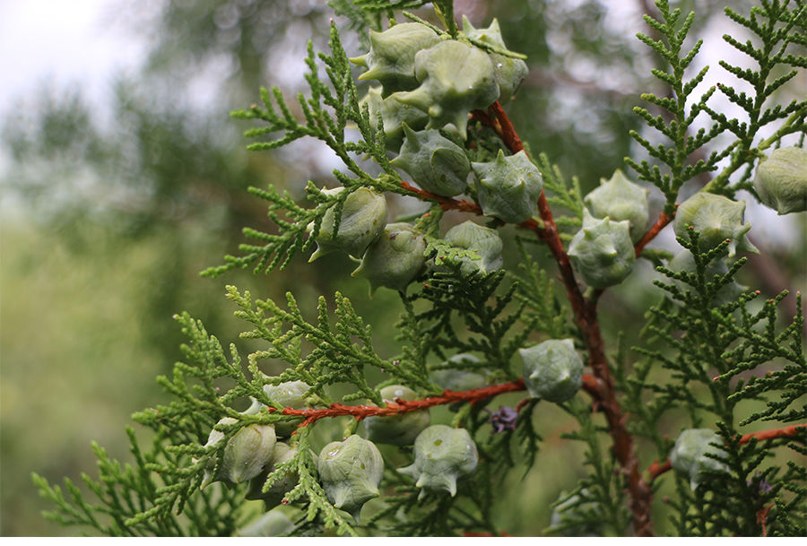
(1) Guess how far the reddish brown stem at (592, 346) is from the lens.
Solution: approx. 21.7 cm
